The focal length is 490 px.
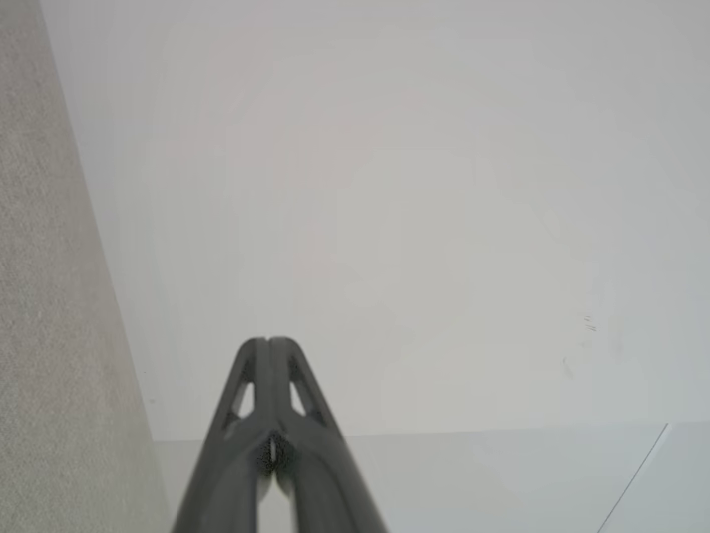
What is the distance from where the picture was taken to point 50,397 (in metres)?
0.271

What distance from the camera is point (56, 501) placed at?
27.2cm

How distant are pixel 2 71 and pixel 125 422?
321mm

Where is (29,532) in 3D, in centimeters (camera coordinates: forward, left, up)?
(23.8, 17.8, -14.7)

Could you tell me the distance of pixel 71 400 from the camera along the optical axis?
302mm

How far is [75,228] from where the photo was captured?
335 millimetres

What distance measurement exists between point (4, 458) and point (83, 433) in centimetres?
10.1

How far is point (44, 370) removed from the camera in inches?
10.44

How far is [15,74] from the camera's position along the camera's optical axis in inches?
10.02

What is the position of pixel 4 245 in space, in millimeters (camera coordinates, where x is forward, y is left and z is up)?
(230, 184, 12)

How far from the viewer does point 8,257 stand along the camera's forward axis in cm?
23.3

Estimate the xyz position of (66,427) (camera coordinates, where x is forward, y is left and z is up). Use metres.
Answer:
(0.290, 0.187, -0.105)

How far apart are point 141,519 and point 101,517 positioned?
132 millimetres

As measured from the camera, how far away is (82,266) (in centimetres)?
34.1

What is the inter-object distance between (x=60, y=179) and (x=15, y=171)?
0.068 meters

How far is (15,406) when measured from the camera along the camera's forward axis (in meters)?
0.230
